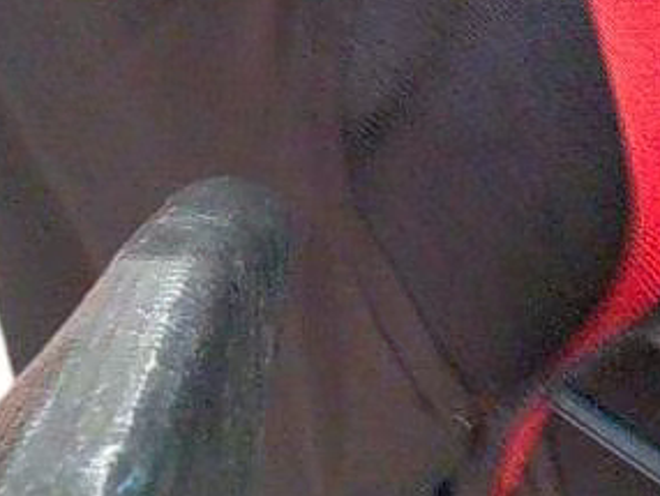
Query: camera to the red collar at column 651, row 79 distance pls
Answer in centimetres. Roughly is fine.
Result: Looks like 9 cm.
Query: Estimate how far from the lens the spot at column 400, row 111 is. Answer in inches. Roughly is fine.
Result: Somewhere near 4 in.
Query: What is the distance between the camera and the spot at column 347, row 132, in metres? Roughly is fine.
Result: Roughly 0.11 m.
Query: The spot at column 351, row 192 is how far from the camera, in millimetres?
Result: That's 116 mm.
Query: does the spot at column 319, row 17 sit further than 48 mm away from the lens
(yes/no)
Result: yes
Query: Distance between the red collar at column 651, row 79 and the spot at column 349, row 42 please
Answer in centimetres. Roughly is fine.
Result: approx 4 cm
